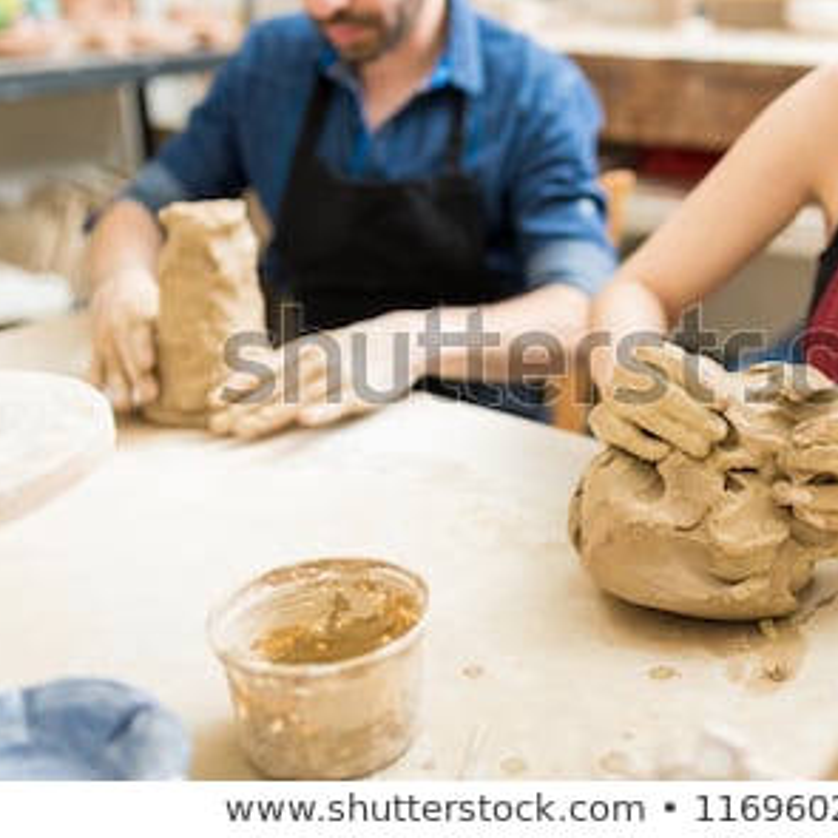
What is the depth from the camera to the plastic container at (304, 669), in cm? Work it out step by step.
Edges: (319, 557), (319, 780)
Real size parallel to the image plane ≈ 17.4 cm
Size in the image = 780 - 557 = 223 px
Focal length ≈ 1130 px
Depth = focal length × real size / size in the image = 1130 × 17.4 / 223 = 88.2 cm
